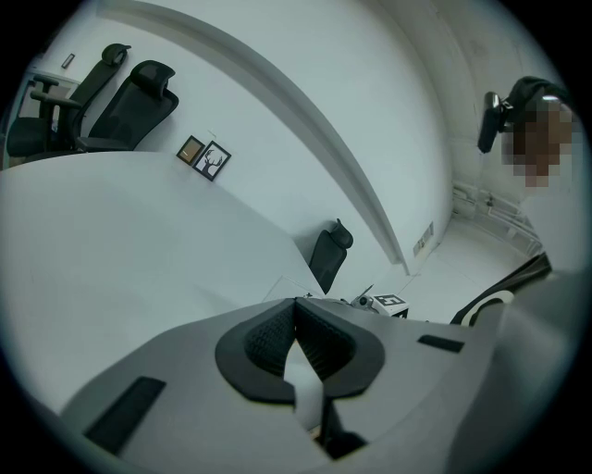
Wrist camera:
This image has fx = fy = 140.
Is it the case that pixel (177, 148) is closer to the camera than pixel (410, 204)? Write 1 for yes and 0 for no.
1
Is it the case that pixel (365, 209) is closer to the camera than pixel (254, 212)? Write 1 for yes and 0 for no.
0
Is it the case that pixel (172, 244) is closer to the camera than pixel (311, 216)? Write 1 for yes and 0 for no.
1
